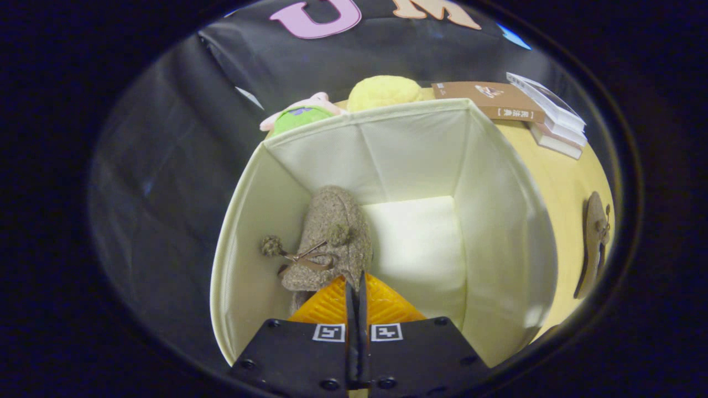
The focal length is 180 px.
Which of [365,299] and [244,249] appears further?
[244,249]

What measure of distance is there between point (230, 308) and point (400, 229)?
214 mm

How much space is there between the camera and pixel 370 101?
0.280 meters

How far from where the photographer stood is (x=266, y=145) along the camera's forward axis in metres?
0.154

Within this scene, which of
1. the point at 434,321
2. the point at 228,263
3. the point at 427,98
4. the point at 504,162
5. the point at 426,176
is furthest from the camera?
the point at 427,98

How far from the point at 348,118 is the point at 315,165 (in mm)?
72

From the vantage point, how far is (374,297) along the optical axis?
3.99 inches

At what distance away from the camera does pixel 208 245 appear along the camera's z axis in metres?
0.393

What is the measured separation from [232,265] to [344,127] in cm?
15.3

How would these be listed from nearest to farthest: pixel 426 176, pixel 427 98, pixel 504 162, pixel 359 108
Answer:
pixel 504 162, pixel 426 176, pixel 359 108, pixel 427 98

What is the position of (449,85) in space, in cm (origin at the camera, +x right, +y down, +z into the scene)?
(24.0, -36.6, 32.8)

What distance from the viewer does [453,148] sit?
0.475 feet

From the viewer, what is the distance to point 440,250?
204mm

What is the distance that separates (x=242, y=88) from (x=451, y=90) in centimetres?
77.9

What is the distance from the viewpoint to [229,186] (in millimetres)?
504

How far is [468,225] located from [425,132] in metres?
0.123

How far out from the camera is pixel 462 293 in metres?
0.170

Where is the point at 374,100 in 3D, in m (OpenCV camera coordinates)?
(0.030, -0.221, 0.277)

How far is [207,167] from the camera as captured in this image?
413mm

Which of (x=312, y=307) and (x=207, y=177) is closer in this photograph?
(x=312, y=307)

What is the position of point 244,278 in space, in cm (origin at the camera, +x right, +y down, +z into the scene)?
(-9.1, 6.6, 11.3)

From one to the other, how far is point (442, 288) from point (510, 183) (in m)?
0.165

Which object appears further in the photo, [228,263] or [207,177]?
[207,177]
